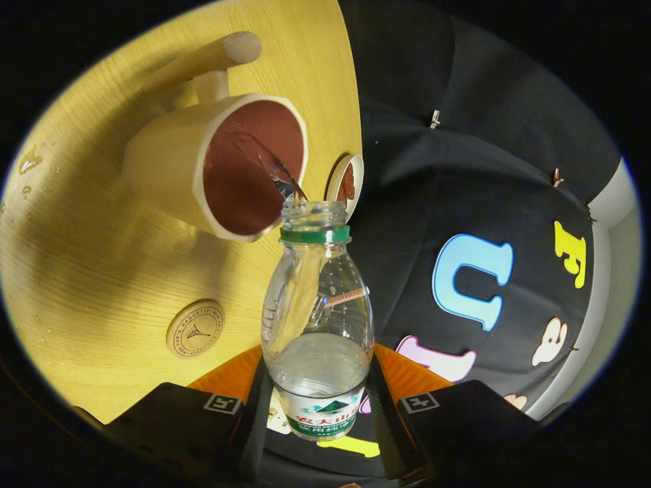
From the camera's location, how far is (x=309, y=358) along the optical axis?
88 millimetres

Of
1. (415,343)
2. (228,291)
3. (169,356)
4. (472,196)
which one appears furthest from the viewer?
(472,196)

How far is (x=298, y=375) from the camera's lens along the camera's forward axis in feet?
0.287

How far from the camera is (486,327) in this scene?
523 millimetres

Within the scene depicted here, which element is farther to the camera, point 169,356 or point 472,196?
point 472,196

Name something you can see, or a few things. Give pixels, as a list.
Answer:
- thin clear stream [268,163]
- wooden dowel-like handle [207,57]

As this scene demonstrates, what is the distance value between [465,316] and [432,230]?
336mm

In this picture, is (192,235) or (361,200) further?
(361,200)

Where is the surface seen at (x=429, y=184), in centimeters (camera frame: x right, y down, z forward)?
(38.4, -25.8, 73.3)

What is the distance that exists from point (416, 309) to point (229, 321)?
0.511m

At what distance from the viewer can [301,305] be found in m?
0.090

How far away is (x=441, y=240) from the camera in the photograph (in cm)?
64.4

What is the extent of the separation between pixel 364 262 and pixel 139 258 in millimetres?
588

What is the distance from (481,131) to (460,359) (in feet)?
3.371

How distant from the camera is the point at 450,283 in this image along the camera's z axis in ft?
1.941

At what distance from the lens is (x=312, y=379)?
8.6 cm

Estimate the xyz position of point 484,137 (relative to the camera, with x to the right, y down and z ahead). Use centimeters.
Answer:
(70.0, -55.0, 67.5)

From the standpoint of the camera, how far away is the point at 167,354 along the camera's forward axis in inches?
7.04
